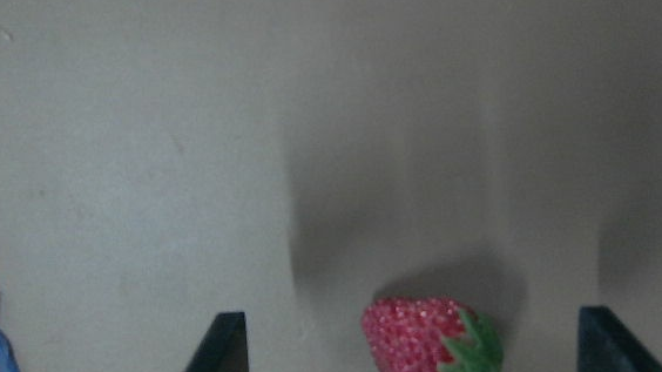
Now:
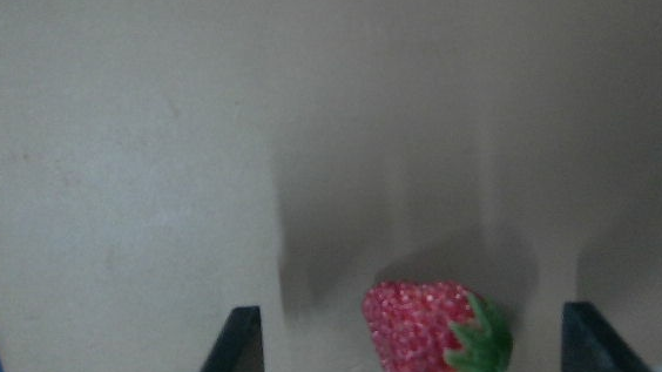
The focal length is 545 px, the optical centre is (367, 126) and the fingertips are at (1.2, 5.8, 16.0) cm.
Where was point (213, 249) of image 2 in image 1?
[220, 272]
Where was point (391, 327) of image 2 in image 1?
[388, 343]
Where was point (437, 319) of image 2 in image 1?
[430, 334]
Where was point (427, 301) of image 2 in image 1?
[421, 317]
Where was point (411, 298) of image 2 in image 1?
[406, 315]
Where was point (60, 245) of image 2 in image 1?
[77, 274]
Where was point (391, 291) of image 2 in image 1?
[387, 308]
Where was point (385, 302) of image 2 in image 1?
[382, 318]
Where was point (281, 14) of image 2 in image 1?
[274, 55]
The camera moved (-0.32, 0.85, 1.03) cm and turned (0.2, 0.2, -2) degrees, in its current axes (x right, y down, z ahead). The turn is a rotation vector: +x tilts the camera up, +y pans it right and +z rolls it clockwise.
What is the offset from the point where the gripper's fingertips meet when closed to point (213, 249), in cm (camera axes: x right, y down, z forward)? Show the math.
Match in image 1: (220, 272)
Lens distortion: small
Corrected for the turn = (220, 272) rotated by (-0.2, -0.2, 2) degrees = (213, 269)
Parallax in y = 269 - 249 = 20 px
Pixels from centre = 269 - 126 = 143 px
Depth = (focal length * move down - pixels from centre * move ahead) / parallax = (545 * 0.85 - 143 * 1.03) / 20 = (463.25 - 147.29) / 20 = 315.96 / 20 = 15.8 cm
Right of the camera = (x - centre x) * depth / focal length = (213 - 367) * 15.8 / 545 = -4.5 cm
Down from the camera = (y - centre y) * depth / focal length = (249 - 126) * 15.8 / 545 = 3.6 cm
From the fingertips = (right, down, depth) - fingertips = (-4.5, 3.6, 15.8) - (1.2, 5.8, 16.0) = (-5.7, -2.2, -0.2) cm
Between the fingers? no
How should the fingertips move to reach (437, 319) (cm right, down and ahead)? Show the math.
Match in image 1: (430, 334)
Lens distortion: small
Corrected for the turn = (430, 334) rotated by (-0.2, -0.2, 2) degrees = (421, 338)
Parallax in y = 338 - 319 = 19 px
Pixels from centre = 338 - 126 = 212 px
Depth = (focal length * move down - pixels from centre * move ahead) / parallax = (545 * 0.85 - 212 * 1.03) / 19 = (463.25 - 218.36) / 19 = 244.89 / 19 = 12.9 cm
Right of the camera = (x - centre x) * depth / focal length = (437 - 367) * 12.9 / 545 = 1.7 cm
Down from the camera = (y - centre y) * depth / focal length = (319 - 126) * 12.9 / 545 = 4.6 cm
From the fingertips = (right, down, depth) - fingertips = (1.7, 4.6, 12.9) - (1.2, 5.8, 16.0) = (0.5, -1.2, -3.1) cm
Between the fingers? maybe
